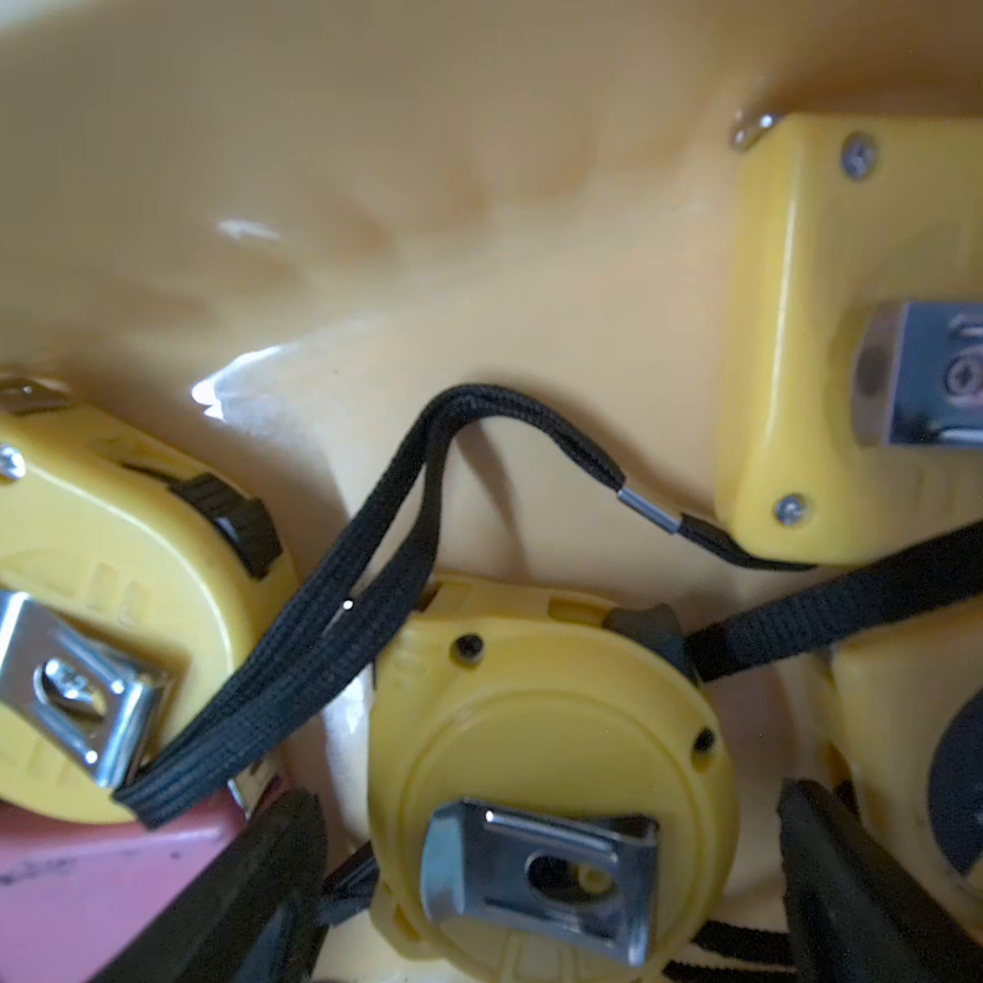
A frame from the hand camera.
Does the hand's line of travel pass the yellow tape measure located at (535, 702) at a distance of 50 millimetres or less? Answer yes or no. Yes
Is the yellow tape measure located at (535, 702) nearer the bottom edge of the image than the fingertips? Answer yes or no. No
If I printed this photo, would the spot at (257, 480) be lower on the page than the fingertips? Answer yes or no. No
